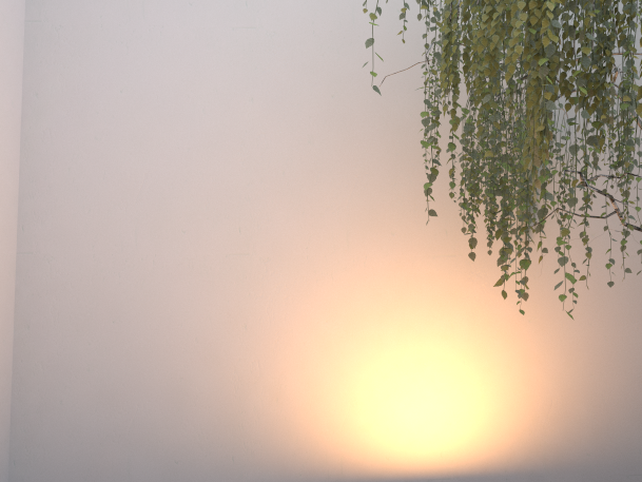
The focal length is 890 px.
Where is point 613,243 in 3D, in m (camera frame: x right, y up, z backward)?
(1.14, -0.01, -3.38)

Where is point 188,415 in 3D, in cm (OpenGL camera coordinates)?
(-47, -67, -361)

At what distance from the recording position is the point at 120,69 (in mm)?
3726

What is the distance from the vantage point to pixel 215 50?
12.0 ft

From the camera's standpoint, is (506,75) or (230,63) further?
(230,63)

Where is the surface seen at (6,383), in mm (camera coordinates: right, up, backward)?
(-1106, -531, -3690)

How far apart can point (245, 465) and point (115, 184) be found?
3.90ft

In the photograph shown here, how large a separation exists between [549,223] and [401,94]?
0.78m

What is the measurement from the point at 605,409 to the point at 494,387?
454mm

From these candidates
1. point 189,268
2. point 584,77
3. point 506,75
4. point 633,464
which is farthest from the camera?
point 189,268

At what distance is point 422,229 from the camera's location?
3509 mm

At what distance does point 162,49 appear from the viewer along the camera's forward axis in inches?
146

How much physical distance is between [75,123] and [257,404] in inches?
50.3

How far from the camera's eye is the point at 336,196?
357 cm

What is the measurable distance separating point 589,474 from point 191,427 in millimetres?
1551

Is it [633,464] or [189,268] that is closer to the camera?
[633,464]

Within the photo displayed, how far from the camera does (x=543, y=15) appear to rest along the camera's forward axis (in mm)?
1954

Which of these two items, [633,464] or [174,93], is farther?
[174,93]

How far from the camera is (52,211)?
3.74 m

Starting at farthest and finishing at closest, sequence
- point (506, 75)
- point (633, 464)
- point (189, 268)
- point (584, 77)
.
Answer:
point (189, 268)
point (633, 464)
point (584, 77)
point (506, 75)

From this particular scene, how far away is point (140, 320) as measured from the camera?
3.66m

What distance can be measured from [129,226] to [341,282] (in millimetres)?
824

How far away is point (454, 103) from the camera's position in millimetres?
2489
